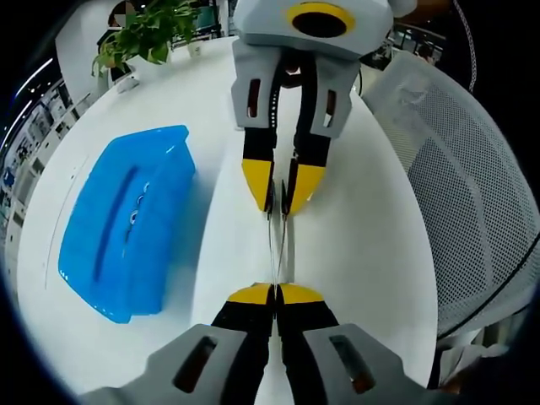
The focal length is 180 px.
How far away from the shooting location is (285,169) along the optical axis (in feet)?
0.590

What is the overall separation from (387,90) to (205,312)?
430 mm

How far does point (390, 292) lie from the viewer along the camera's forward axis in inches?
4.50

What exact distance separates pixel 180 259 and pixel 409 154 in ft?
1.182

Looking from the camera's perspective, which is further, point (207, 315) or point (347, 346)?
point (207, 315)

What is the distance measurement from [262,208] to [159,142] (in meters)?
0.127

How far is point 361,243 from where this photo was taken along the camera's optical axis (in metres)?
0.139

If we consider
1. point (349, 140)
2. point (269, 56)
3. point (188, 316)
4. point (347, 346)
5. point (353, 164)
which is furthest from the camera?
point (349, 140)

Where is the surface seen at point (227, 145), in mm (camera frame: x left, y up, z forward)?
(55, 68, 198)

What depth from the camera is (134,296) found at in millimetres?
74

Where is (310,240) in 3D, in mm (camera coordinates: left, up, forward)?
(-30, -31, 141)

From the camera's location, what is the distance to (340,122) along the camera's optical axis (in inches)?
4.27

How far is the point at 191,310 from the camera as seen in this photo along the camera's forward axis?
0.108m

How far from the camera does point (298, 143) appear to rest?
0.119m

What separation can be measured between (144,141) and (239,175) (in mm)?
113

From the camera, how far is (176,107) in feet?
0.853

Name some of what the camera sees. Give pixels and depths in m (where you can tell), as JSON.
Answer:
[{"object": "container", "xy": [102, 245]}, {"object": "tweezers", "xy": [278, 240], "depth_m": 0.141}]

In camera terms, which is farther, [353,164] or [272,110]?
[353,164]
